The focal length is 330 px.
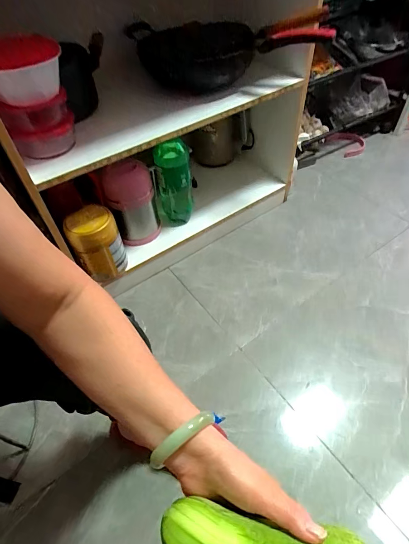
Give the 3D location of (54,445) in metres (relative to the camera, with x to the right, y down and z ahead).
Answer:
(-0.345, 0.399, 0.751)

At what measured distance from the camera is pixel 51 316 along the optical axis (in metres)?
0.328

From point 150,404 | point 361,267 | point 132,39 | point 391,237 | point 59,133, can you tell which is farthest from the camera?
point 391,237

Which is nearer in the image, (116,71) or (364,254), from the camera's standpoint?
(116,71)

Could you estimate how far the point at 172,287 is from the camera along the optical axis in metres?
1.025

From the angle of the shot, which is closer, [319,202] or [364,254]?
[364,254]

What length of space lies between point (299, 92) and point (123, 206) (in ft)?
1.942

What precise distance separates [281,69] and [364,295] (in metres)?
0.699

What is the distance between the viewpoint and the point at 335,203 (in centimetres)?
119.3

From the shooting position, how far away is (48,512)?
27.16 inches

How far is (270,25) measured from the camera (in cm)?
82.2

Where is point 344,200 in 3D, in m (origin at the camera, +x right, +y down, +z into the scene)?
(0.518, -0.264, 1.206)

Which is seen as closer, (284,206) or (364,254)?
(364,254)

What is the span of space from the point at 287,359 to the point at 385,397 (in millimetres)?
242

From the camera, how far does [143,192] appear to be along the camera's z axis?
0.928 metres

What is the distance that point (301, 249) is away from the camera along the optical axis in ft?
3.574

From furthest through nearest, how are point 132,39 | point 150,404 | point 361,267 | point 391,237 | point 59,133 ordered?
point 391,237, point 361,267, point 132,39, point 59,133, point 150,404

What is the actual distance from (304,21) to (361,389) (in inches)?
34.61

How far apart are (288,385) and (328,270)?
39.9 cm

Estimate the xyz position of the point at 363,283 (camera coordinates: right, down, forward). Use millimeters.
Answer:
(480, 34, 987)

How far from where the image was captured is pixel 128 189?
91.0 centimetres

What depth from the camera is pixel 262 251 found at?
110.8cm

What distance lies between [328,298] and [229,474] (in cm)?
76.7
